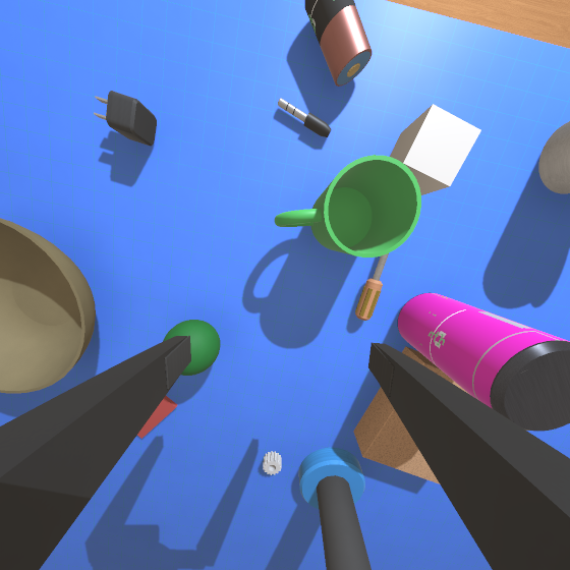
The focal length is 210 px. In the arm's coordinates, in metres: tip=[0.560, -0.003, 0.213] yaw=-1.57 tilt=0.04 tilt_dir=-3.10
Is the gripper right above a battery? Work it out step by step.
Battery: pixel (340, 37)
Spot straight below the gripper: (282, 294)
Error right in the picture ≈ 0.038 m
Error up in the picture ≈ 0.219 m
Picture right, in the arm's axes = (cos(yaw), sin(yaw)) = (cos(-1.57), sin(-1.57)) = (0.001, -1.000)
Picture up, in the arm's axes = (-sin(yaw), cos(yaw)) = (1.000, 0.001)
Move = error right × picture right + error up × picture up = 0.038 × (0.001, -1.000) + 0.219 × (1.000, 0.001) = (0.219, -0.038) m
New position = tip + move = (0.560, -0.003) + (0.219, -0.038) = (0.779, -0.041) m
Distance to move = √(0.219² + (-0.038)²) = 0.222 m
Lined up (within 0.02 m)? 0.222 ≥ 0.02, so no
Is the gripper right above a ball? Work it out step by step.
Ball: pixel (200, 344)
Spot straight below the gripper: (282, 294)
Error right in the picture ≈ -0.078 m
Error up in the picture ≈ -0.041 m
Picture right, in the arm's axes = (cos(yaw), sin(yaw)) = (cos(-1.57), sin(-1.57)) = (0.001, -1.000)
Picture up, in the arm's axes = (-sin(yaw), cos(yaw)) = (1.000, 0.001)
Move = error right × picture right + error up × picture up = -0.078 × (0.001, -1.000) + (-0.041) × (1.000, 0.001) = (-0.041, 0.078) m
New position = tip + move = (0.560, -0.003) + (-0.041, 0.078) = (0.519, 0.075) m
Distance to move = √((-0.041)² + 0.078²) = 0.088 m
Lined up (within 0.02 m)? 0.088 ≥ 0.02, so no
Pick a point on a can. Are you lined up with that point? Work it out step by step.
Can: pixel (493, 358)
Spot straight below the gripper: (282, 294)
Error right in the picture ≈ 0.140 m
Error up in the picture ≈ -0.008 m
Picture right, in the arm's axes = (cos(yaw), sin(yaw)) = (cos(-1.57), sin(-1.57)) = (0.001, -1.000)
Picture up, in the arm's axes = (-sin(yaw), cos(yaw)) = (1.000, 0.001)
Move = error right × picture right + error up × picture up = 0.140 × (0.001, -1.000) + (-0.008) × (1.000, 0.001) = (-0.008, -0.140) m
New position = tip + move = (0.560, -0.003) + (-0.008, -0.140) = (0.552, -0.143) m
Distance to move = √((-0.008)² + (-0.140)²) = 0.140 m
Lined up (within 0.02 m)? 0.140 ≥ 0.02, so no
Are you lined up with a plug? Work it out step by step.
Plug: pixel (307, 119)
Spot straight below the gripper: (282, 294)
Error right in the picture ≈ 0.017 m
Error up in the picture ≈ 0.172 m
Picture right, in the arm's axes = (cos(yaw), sin(yaw)) = (cos(-1.57), sin(-1.57)) = (0.001, -1.000)
Picture up, in the arm's axes = (-sin(yaw), cos(yaw)) = (1.000, 0.001)
Move = error right × picture right + error up × picture up = 0.017 × (0.001, -1.000) + 0.172 × (1.000, 0.001) = (0.172, -0.017) m
New position = tip + move = (0.560, -0.003) + (0.172, -0.017) = (0.732, -0.020) m
Distance to move = √(0.172² + (-0.017)²) = 0.173 m
Lined up (within 0.02 m)? 0.173 ≥ 0.02, so no
